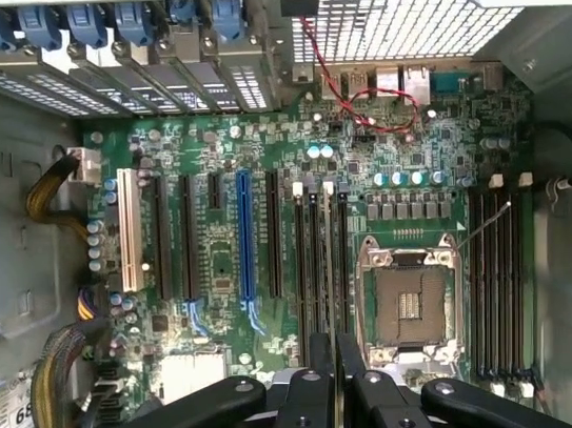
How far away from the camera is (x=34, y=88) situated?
23.1 centimetres

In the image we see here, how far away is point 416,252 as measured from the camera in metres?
0.294

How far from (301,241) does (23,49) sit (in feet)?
0.629

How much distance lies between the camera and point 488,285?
0.290 meters

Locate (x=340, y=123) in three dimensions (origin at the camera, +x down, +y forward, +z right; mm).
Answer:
(-61, 281, 37)

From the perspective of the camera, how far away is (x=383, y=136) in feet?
0.974

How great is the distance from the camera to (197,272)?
300 millimetres

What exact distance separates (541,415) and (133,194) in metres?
0.271

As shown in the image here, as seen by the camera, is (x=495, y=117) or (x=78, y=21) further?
(x=495, y=117)

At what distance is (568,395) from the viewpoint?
25.3cm

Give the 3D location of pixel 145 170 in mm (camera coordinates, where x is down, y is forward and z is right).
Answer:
(-30, 298, -99)

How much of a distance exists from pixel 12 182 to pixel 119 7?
5.09 inches

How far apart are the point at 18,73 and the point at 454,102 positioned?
26.5 cm

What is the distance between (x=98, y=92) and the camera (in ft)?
0.804

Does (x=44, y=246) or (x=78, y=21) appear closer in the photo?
(x=78, y=21)

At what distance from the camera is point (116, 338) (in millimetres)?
306

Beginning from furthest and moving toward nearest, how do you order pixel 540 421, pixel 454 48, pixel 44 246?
pixel 44 246
pixel 454 48
pixel 540 421

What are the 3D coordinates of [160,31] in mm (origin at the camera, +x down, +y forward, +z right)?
(-83, 193, -57)

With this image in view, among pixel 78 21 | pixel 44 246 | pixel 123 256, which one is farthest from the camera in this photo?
pixel 123 256

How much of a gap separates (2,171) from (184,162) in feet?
0.362

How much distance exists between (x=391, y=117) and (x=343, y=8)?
121 mm

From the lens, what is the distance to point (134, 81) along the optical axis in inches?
8.95
